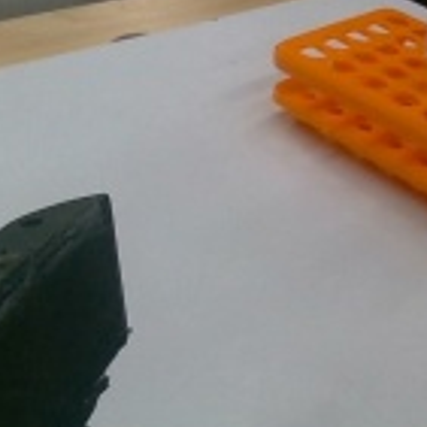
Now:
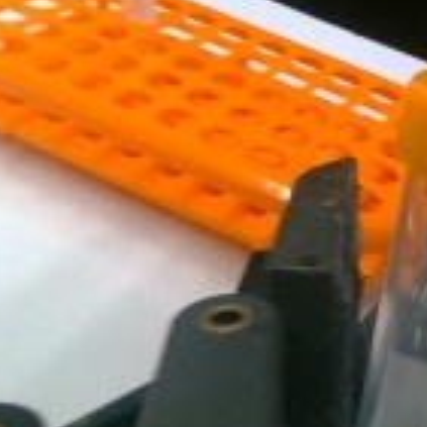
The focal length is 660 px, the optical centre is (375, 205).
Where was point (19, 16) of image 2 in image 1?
[343, 45]
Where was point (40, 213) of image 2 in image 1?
[350, 201]
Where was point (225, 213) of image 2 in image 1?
out of view
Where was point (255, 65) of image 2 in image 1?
out of view
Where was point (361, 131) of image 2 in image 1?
out of view
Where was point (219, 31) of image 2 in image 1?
out of view
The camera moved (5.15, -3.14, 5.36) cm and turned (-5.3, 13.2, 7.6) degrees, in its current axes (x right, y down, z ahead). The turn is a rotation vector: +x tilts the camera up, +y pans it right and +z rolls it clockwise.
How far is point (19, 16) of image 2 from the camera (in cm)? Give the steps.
In image 1: (343, 45)
Lens distortion: small
Corrected for the turn = (343, 45) rotated by (5.3, -13.2, -7.6) degrees = (156, -13)
Shift in x = 156 − 19 = 137 px
Pixels from centre = 156 − 375 = -219 px
Depth = (focal length × move right − pixels from centre × move ahead) ÷ shift = (660 × 5.15 − (-219) × 5.36) ÷ 137 = (3399 − (-1173.84)) ÷ 137 = 4572.84 ÷ 137 = 33.4 cm
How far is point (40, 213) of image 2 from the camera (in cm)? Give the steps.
In image 1: (350, 201)
Lens distortion: small
Corrected for the turn = (350, 201) rotated by (5.3, -13.2, -7.6) degrees = (189, 152)
Shift in x = 189 − 40 = 149 px
Pixels from centre = 189 − 375 = -186 px
Depth = (focal length × move right − pixels from centre × move ahead) ÷ shift = (660 × 5.15 − (-186) × 5.36) ÷ 149 = (3399 − (-996.96)) ÷ 149 = 4395.96 ÷ 149 = 29.5 cm
